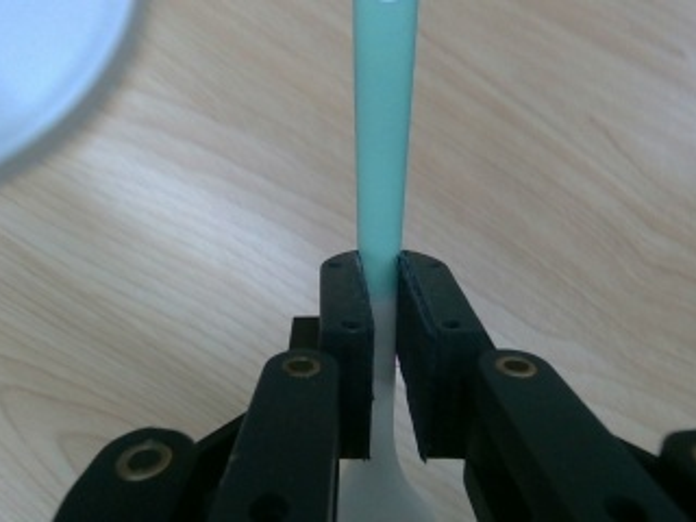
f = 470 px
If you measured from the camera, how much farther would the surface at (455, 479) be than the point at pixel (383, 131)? 88 mm.
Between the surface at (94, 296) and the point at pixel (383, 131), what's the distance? 142 mm.
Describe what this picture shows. A black two-fingered gripper holds a utensil with a mint-green handle and a pale lower part above a light wood-grain surface, with part of a pale round object in the upper left corner.
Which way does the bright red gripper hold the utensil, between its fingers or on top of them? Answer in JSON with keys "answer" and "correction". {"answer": "between its fingers", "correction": "The gripper is black, not bright red."}
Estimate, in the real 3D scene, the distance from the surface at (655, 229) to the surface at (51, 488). 256 mm.
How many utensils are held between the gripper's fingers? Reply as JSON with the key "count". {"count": 1}
